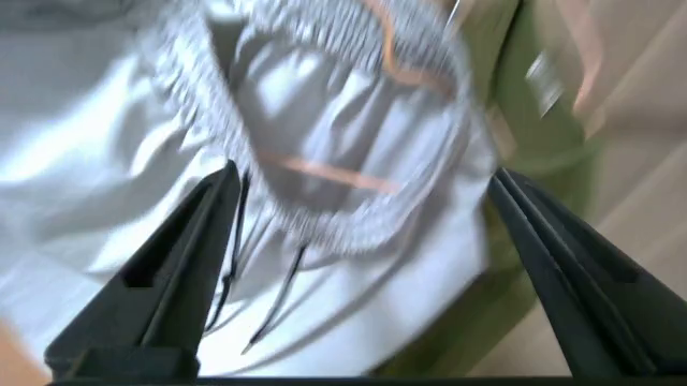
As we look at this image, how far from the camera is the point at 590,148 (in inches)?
20.24

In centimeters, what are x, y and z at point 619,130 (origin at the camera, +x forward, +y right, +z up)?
(48.2, 39.3, 9.2)

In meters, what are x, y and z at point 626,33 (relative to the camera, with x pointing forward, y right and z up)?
(0.424, 0.354, 0.201)

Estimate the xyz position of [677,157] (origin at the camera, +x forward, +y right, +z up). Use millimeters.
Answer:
(462, 455, 53)

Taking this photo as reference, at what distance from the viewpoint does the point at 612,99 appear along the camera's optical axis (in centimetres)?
46.8

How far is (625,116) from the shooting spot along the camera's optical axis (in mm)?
469

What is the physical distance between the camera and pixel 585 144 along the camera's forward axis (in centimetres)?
51.4

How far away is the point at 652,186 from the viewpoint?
19.49 inches

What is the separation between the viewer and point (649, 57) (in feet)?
1.390

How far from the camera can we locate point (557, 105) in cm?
50.8

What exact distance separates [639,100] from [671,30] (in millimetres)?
85

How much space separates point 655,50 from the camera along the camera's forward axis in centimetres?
41.8

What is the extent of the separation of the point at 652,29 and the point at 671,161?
0.593 feet

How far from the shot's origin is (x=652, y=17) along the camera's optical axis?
404 millimetres
